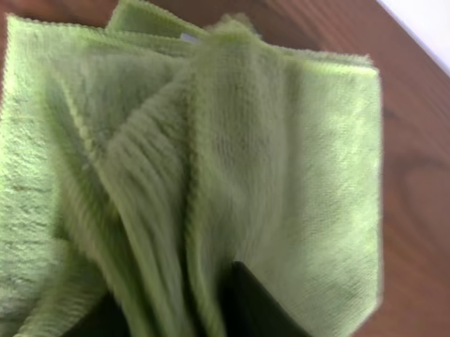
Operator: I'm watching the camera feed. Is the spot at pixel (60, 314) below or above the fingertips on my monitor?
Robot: below
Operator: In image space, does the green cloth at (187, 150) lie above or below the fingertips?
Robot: above
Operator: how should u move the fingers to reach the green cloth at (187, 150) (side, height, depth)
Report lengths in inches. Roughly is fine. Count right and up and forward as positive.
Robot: 0, 1, 2
